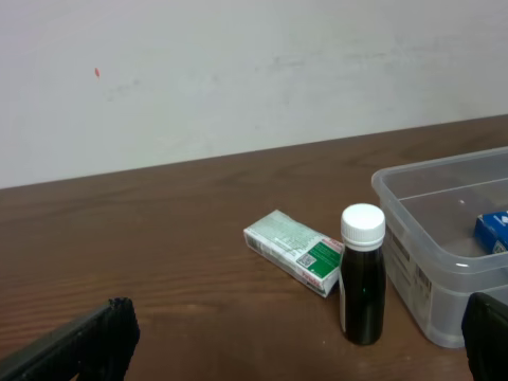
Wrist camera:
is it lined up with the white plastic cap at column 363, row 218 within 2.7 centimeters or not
No
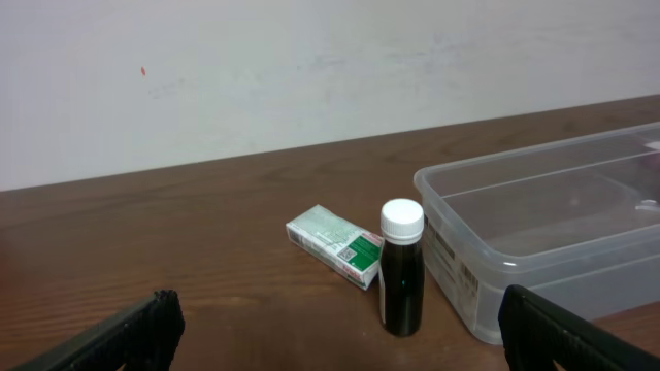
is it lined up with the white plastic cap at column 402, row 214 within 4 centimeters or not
No
